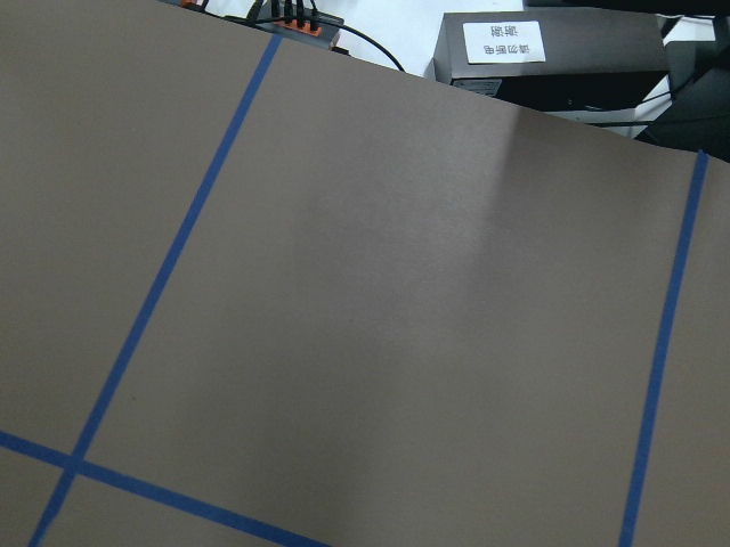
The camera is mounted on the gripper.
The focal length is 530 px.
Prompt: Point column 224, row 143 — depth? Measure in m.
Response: Its depth is about 0.457m.

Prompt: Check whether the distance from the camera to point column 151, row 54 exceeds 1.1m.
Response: No

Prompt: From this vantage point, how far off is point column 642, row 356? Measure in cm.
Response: It's about 41.8cm away.

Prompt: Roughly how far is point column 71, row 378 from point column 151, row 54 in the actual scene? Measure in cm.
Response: Somewhere around 29.3cm.

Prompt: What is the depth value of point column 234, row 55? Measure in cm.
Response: Roughly 48.1cm from the viewpoint.

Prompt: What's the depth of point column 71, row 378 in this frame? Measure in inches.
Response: 15.7in.

